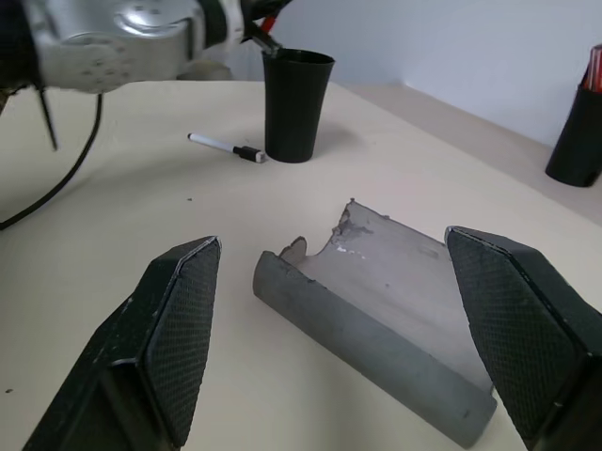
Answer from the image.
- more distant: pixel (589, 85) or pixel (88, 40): pixel (589, 85)
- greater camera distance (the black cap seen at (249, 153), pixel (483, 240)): black cap seen at (249, 153)
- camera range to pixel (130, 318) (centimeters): 6
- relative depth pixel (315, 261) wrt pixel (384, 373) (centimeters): 9
